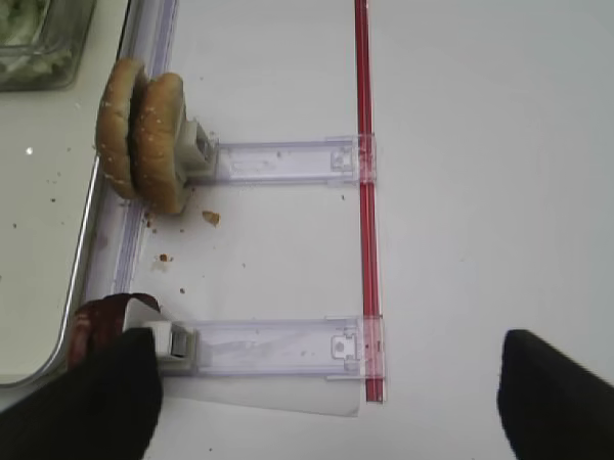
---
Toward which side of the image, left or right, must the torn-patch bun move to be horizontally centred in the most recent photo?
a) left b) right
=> b)
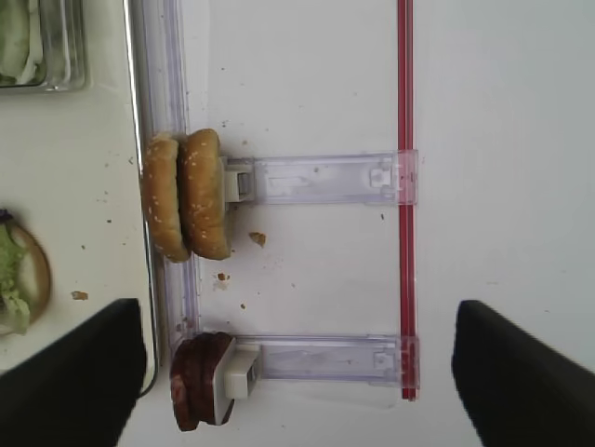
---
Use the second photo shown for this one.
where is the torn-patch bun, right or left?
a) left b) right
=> a)
